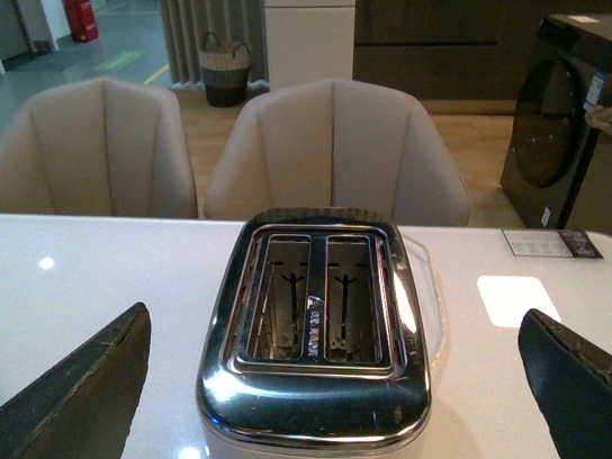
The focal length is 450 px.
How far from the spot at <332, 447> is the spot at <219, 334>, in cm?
10.8 cm
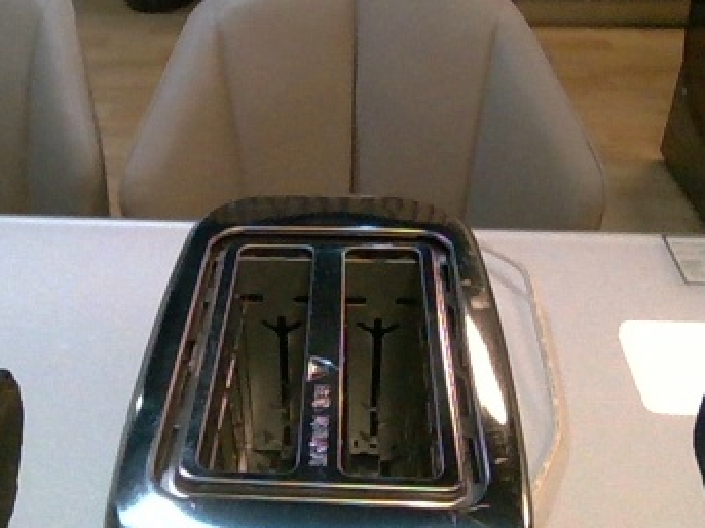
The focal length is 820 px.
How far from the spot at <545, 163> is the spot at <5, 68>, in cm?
61.7 cm
